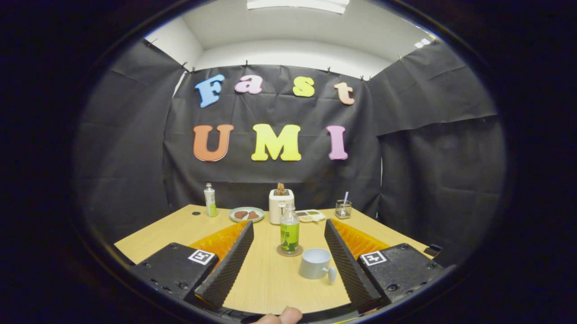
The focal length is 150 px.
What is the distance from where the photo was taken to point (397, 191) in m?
0.911

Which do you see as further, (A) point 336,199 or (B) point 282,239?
(A) point 336,199

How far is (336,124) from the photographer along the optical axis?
3.580 ft

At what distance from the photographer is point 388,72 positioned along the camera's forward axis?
2.621 feet

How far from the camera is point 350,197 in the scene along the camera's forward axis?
105.8 centimetres

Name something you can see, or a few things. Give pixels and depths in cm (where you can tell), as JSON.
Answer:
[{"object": "pale blue-grey cup", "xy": [315, 263], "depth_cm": 25.5}, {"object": "straw", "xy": [346, 196], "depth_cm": 82.0}, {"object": "round brown coaster", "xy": [289, 252], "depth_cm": 39.4}, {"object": "light wooden worktop", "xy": [270, 279]}]

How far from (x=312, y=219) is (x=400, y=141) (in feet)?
3.022

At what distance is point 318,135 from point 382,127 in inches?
23.83

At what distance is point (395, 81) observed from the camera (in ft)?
2.504

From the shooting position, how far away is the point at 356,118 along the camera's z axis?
110.7 centimetres

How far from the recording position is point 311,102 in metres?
1.083

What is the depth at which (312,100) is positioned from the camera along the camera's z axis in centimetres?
108.4

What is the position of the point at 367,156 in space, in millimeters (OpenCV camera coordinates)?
(624, -79, 1106)

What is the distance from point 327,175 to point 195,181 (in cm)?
95.5

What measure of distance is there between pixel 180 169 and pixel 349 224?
44.44 inches

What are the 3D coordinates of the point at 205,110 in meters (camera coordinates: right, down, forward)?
(-0.682, -0.496, 0.911)

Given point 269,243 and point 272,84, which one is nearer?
point 269,243

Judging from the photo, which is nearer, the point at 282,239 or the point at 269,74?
the point at 282,239
